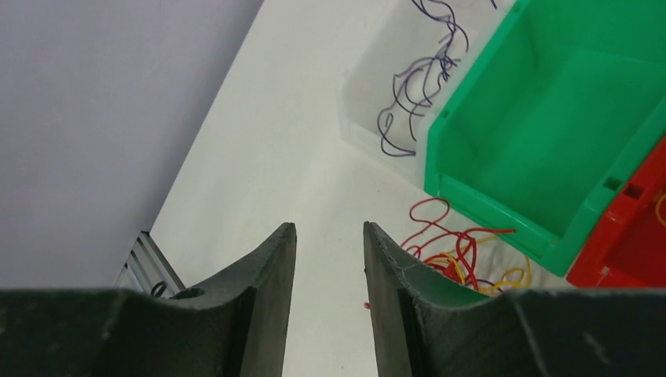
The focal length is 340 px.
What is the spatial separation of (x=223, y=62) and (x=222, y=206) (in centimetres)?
32.3

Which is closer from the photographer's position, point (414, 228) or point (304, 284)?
point (414, 228)

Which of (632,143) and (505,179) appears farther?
(505,179)

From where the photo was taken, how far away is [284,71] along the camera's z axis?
21.12 inches

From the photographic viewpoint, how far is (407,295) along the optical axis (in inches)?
2.77

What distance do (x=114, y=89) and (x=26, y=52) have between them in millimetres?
116

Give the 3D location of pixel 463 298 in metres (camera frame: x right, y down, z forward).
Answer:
(0.027, 0.022, 0.068)

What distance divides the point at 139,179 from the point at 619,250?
0.71m

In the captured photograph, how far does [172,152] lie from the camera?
0.68 m

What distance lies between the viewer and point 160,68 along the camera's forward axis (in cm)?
61.2

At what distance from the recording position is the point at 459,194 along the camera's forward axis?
0.27m

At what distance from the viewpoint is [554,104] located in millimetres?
280

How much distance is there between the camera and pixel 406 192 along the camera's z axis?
344 mm

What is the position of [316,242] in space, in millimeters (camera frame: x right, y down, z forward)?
(-17, 61, 397)

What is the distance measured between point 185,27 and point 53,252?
0.47 metres

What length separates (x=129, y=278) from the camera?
660 mm

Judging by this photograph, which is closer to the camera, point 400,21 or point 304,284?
point 400,21
